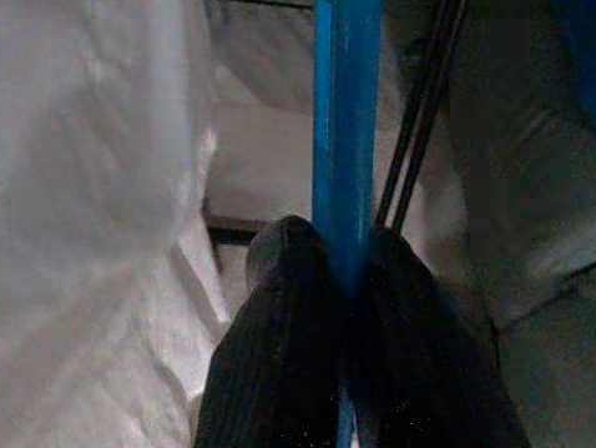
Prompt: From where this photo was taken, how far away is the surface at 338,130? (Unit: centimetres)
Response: 7.7 cm

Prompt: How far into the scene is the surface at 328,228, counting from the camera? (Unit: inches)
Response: 3.2 in

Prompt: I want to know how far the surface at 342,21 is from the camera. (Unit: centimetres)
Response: 7.5 cm

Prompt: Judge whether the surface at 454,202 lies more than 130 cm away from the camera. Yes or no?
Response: no

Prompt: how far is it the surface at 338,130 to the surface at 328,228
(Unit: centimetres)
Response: 1.5 cm

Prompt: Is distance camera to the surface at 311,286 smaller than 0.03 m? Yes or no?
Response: no

